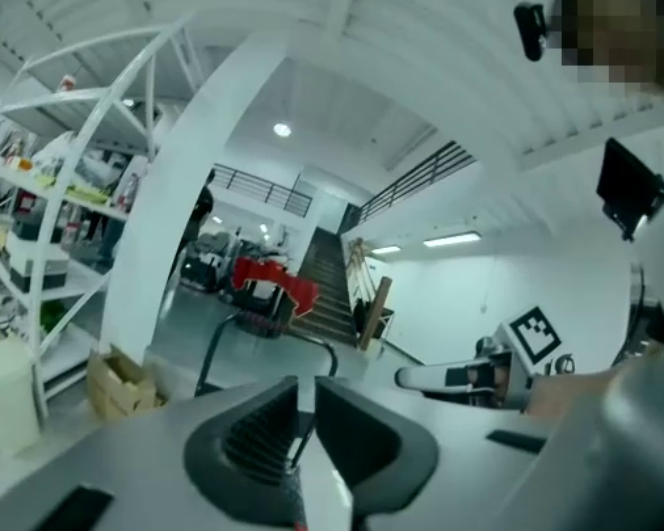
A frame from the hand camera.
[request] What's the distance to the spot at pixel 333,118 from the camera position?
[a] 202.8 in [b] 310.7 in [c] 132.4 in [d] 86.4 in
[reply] [a] 202.8 in
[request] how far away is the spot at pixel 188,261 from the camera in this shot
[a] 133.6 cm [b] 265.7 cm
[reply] [b] 265.7 cm
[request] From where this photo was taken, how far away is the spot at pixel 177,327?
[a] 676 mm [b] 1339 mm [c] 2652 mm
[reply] [b] 1339 mm
